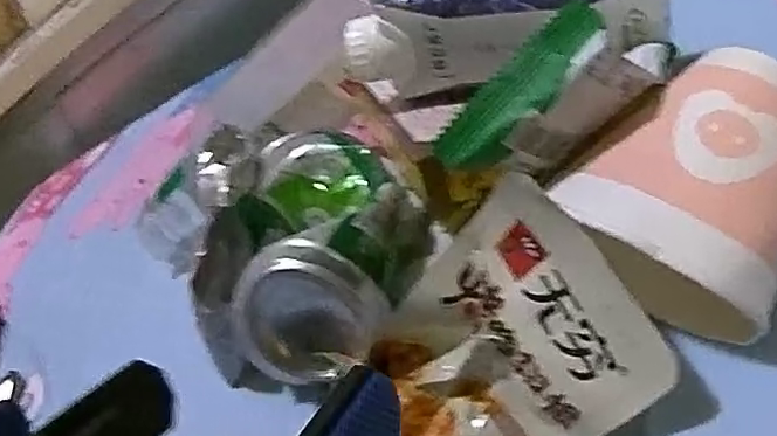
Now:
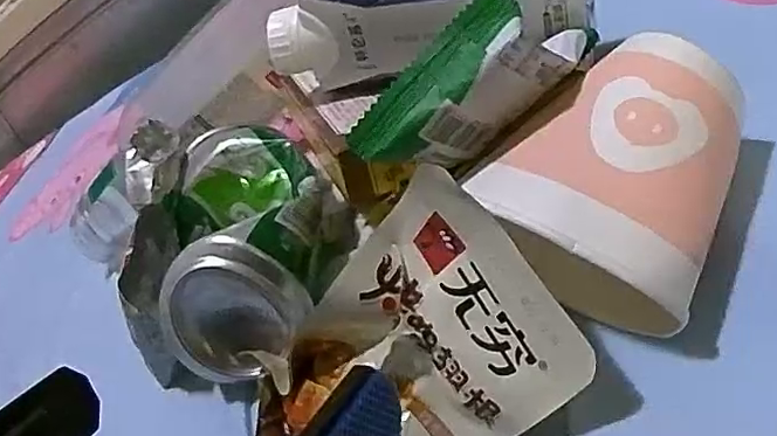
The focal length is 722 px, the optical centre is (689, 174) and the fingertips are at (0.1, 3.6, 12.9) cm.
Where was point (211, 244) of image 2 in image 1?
[288, 247]
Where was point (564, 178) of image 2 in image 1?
[648, 187]
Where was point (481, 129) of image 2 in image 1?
[565, 138]
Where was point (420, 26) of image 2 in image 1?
[500, 37]
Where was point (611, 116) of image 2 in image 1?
[694, 127]
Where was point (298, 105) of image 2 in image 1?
[374, 112]
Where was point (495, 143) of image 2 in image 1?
[578, 152]
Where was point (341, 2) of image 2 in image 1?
[420, 13]
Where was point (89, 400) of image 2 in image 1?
[163, 396]
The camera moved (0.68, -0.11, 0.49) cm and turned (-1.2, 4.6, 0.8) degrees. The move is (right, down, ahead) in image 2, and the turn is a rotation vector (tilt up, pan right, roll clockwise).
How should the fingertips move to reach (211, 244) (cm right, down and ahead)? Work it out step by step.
Same point in image 1: (288, 247)
Lens distortion: too large to triangulate
Depth ≈ 20.9 cm
Right of the camera ≈ -16.6 cm
Down from the camera ≈ 2.4 cm
From the fingertips = (right, down, depth) - fingertips = (-16.6, 2.4, 20.9) - (0.1, 3.6, 12.9) = (-16.7, -1.2, 8.0) cm
Would closing now pinch that exact spot? no
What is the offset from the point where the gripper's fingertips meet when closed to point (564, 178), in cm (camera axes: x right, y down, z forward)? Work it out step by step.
Same point in image 1: (648, 187)
Lens distortion: small
Without the rotation = (648, 187) rotated by (1.2, -4.6, -0.8) degrees = (590, 173)
Parallax in x = 590 - 564 = 26 px
Pixels from centre = 590 - 689 = -99 px
Depth = (focal length * move right - pixels from centre * move ahead) / parallax = (722 * 0.68 - (-99) * 0.49) / 26 = (490.96 - (-48.51)) / 26 = 539.47 / 26 = 20.7 cm
Right of the camera = (x - centre x) * depth / focal length = (564 - 689) * 20.7 / 722 = -3.6 cm
Down from the camera = (y - centre y) * depth / focal length = (178 - 174) * 20.7 / 722 = 0.1 cm
From the fingertips = (right, down, depth) - fingertips = (-3.6, 0.1, 20.7) - (0.1, 3.6, 12.9) = (-3.7, -3.5, 7.8) cm
Would closing now pinch that exact spot? no
